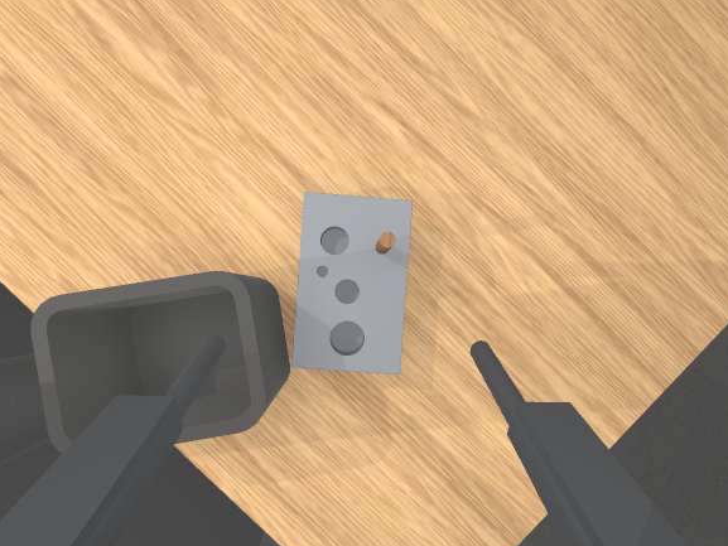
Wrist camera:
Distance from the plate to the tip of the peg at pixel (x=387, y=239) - 33 millimetres
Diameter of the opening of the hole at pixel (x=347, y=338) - 23 millimetres
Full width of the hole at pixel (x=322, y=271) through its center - 8 millimetres
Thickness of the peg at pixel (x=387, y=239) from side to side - 9 millimetres
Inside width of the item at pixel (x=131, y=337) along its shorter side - 69 millimetres
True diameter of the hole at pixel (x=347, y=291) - 16 millimetres
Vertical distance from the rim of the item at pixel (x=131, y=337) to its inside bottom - 68 millimetres
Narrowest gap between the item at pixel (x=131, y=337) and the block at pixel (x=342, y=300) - 6 millimetres
